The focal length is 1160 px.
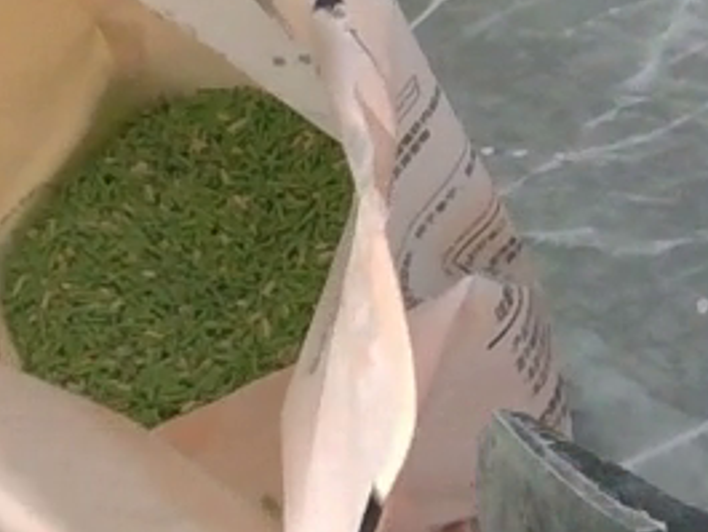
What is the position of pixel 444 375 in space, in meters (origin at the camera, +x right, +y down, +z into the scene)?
(0.017, 0.022, 0.240)

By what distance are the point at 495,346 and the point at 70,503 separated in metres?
0.115

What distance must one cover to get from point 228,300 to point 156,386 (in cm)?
3.6

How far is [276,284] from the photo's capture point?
0.336 m

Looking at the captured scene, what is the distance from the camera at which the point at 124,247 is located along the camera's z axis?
1.137 ft

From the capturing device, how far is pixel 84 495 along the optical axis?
6.68 inches

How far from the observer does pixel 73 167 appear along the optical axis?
0.363 meters

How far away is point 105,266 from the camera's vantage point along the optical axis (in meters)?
0.342

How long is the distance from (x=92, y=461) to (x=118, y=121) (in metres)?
0.210

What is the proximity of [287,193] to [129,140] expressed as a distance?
5.7 centimetres

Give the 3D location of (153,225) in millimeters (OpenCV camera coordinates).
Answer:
(-62, -12, 352)

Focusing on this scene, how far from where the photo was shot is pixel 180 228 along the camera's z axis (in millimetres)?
351

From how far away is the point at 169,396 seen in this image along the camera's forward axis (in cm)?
31.0

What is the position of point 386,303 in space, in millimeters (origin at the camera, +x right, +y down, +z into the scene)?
(4, 5, 157)

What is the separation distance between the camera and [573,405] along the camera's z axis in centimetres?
32.9

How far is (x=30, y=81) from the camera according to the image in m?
0.340
